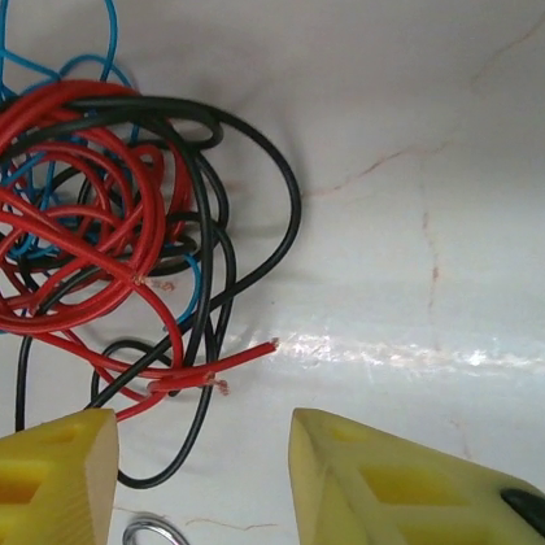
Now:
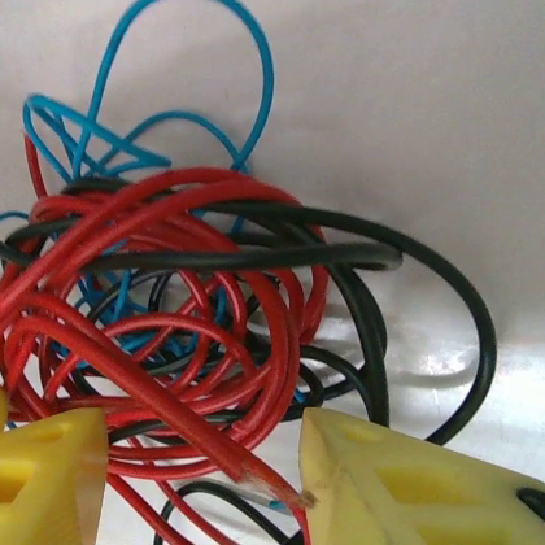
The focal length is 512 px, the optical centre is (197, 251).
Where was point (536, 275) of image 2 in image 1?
[321, 142]
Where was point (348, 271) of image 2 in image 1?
[191, 147]
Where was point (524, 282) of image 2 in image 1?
[315, 148]
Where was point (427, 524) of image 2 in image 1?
on the gripper
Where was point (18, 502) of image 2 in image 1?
on the gripper
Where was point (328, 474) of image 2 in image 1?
on the gripper
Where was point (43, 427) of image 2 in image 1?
on the gripper
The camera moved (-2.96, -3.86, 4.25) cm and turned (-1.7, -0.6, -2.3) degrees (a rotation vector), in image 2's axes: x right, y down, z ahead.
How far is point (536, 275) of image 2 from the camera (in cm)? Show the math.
In image 1: (321, 142)
Lens distortion: small
Corrected for the turn = (321, 142) rotated by (1.7, 0.6, 2.3) degrees = (332, 131)
Shift in x = 332 - 536 = -204 px
Pixels from centre = 332 - 197 = 135 px
Depth = (focal length * move right - pixels from centre * move ahead) / shift = (512 * (-2.96) - 135 * 4.25) / (-204) = (-1515.52 - 573.75) / (-204) = -2089.27 / (-204) = 10.2 cm
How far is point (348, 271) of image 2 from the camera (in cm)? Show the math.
In image 1: (191, 147)
Lens distortion: small
Corrected for the turn = (191, 147) rotated by (1.7, 0.6, 2.3) degrees = (201, 131)
Shift in x = 201 - 348 = -147 px
Pixels from centre = 201 - 197 = 4 px
Depth = (focal length * move right - pixels from centre * move ahead) / shift = (512 * (-2.96) - 4 * 4.25) / (-147) = (-1515.52 - 17) / (-147) = -1532.52 / (-147) = 10.4 cm
